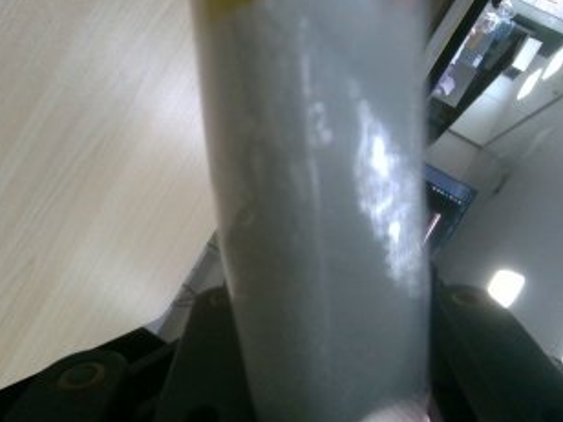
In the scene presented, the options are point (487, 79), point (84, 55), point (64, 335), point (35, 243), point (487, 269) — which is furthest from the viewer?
point (487, 269)

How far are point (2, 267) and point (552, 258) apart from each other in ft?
13.943

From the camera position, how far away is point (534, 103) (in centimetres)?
424.3

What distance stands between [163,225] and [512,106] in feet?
15.674

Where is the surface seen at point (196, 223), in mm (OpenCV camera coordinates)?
(-121, 18, 570)

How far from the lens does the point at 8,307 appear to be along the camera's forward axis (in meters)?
0.295

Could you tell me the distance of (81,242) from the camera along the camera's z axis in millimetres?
334

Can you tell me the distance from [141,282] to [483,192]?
188.52 inches

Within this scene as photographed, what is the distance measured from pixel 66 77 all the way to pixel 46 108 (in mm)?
21

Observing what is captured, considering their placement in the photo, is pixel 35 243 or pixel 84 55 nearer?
pixel 84 55

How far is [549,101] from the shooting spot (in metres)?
4.228

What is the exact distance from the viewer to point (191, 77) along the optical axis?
34.3 centimetres

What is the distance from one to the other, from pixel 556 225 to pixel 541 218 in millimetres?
182

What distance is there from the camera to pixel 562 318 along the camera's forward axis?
3.264 metres

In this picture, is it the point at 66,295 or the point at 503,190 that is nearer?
the point at 66,295

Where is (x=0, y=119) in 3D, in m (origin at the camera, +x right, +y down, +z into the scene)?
(-0.145, -0.047, 0.206)

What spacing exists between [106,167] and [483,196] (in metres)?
4.942

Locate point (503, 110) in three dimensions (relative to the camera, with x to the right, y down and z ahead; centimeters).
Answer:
(242.9, -109.9, 428.6)

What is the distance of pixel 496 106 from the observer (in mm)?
4269

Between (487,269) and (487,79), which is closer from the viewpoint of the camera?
(487,79)

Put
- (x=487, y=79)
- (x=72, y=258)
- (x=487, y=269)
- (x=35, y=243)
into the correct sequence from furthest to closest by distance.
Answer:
(x=487, y=269)
(x=487, y=79)
(x=72, y=258)
(x=35, y=243)

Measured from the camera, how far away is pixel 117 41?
0.806 feet

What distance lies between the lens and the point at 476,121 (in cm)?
431.7
